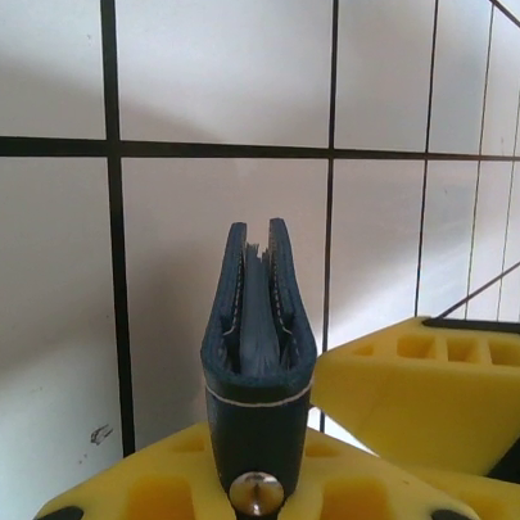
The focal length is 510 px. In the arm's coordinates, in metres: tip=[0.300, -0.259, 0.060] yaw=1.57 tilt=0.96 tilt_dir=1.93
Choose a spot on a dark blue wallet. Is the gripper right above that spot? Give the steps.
Dark blue wallet: at (254, 328)
Spot straight below the gripper: (94, 386)
Offset right in the image ≈ -0.011 m (measured parallel to the ground, though from here the point appears right of the landing spot)
Offset up in the image ≈ 0.028 m
Image right, in the arm's axes = (cos(yaw), sin(yaw)) = (cos(1.57), sin(1.57)) = (0.001, 1.000)
Image up, in the arm's axes = (-sin(yaw), cos(yaw)) = (-1.000, 0.001)
Move = offset right * image right + offset up * image up = -0.011 * (0.001, 1.000) + 0.028 * (-1.000, 0.001) = (-0.028, -0.011) m
New position = tip + move = (0.300, -0.259) + (-0.028, -0.011) = (0.272, -0.270) m
Length of the move = sqrt((-0.028)^2 + (-0.011)^2) = 0.030 m
Lined up (within 0.02 m)? 0.030 >= 0.02, so no
